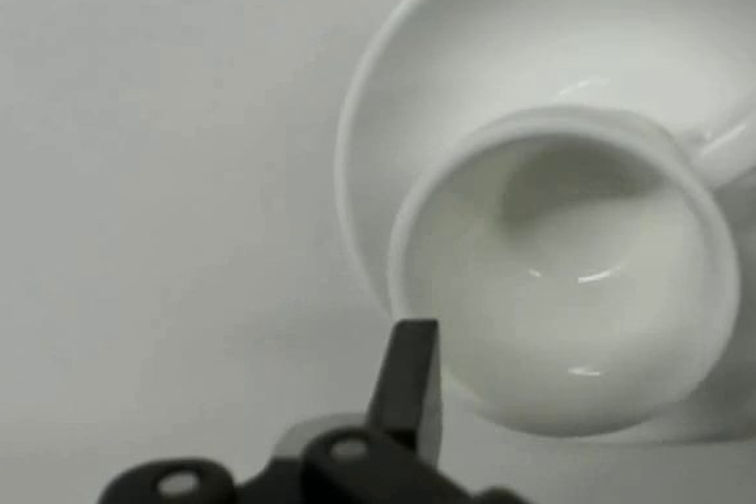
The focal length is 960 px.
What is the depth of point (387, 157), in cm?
21.8
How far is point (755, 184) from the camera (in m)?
0.20
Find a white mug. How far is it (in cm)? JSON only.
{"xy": [559, 246], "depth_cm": 22.2}
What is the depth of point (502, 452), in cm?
25.5
